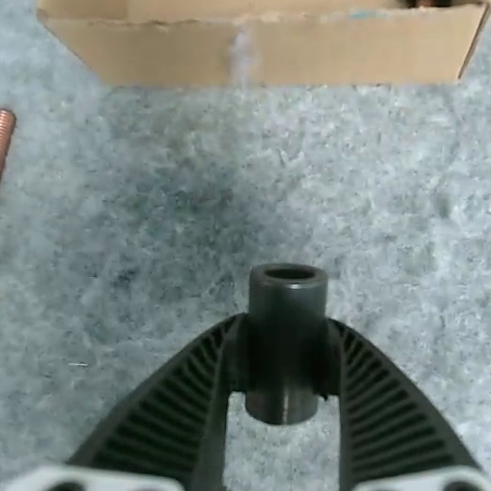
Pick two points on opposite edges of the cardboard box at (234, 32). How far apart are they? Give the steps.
Physical size ≈ 14.7 cm
Edge pixels: (53, 32), (479, 32)
Size in the image = 479 - 53 = 426 px
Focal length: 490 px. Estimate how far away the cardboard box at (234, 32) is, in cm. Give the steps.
Distance from the camera = focal length * physical size / size in the image = 490 * 14.7 / 426 = 16.9 cm
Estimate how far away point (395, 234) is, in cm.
19.3
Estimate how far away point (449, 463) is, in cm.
8.0
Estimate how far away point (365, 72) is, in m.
0.193
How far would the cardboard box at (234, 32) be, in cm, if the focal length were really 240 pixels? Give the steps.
Distance from the camera = focal length * physical size / size in the image = 240 * 14.7 / 426 = 8.3 cm
